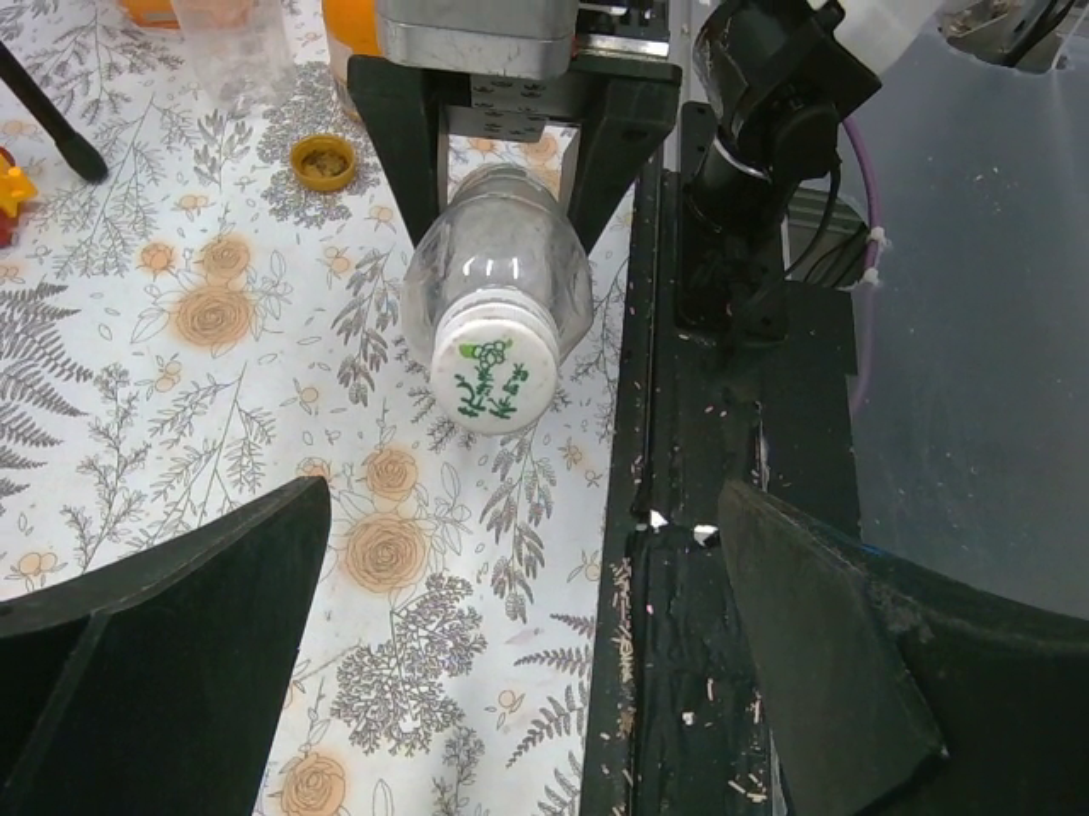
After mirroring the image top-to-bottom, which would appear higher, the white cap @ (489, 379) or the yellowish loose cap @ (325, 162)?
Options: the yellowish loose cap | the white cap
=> the white cap
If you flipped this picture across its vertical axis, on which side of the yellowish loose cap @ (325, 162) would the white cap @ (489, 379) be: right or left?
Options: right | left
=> left
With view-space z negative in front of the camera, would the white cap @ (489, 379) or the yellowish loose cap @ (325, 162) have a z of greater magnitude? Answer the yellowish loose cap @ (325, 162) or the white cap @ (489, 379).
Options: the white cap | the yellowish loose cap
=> the yellowish loose cap
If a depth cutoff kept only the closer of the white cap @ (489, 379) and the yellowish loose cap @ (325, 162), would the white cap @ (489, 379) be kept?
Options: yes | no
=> yes
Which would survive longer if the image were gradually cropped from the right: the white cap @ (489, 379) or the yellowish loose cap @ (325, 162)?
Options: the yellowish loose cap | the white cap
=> the yellowish loose cap
